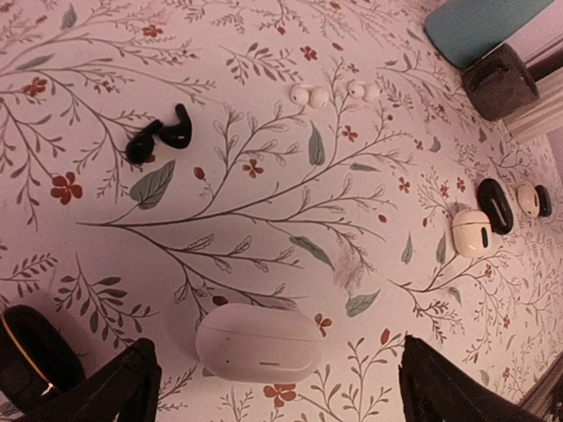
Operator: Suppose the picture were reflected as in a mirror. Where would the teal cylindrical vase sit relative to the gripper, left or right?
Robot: left
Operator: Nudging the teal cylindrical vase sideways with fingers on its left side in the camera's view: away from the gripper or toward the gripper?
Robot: away from the gripper
